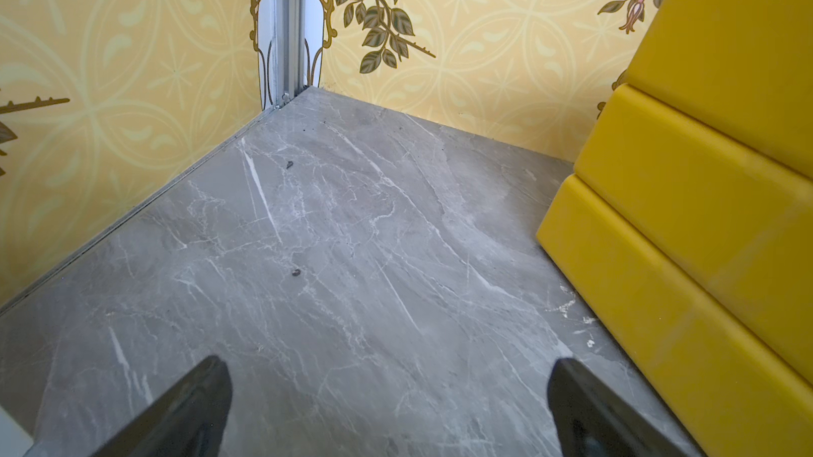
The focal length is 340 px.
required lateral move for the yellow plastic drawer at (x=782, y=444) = right
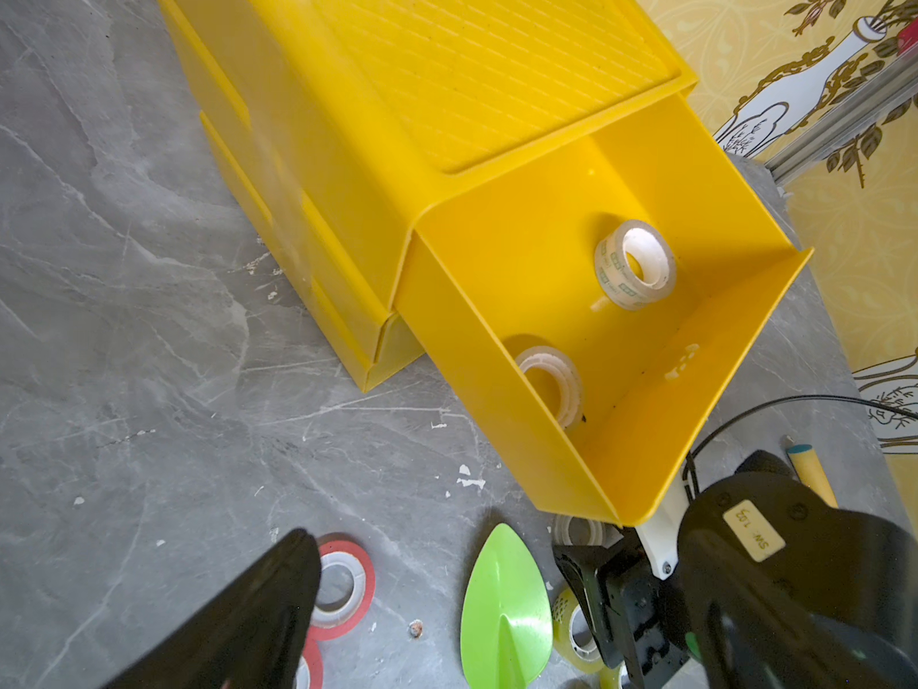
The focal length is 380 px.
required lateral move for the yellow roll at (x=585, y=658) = right
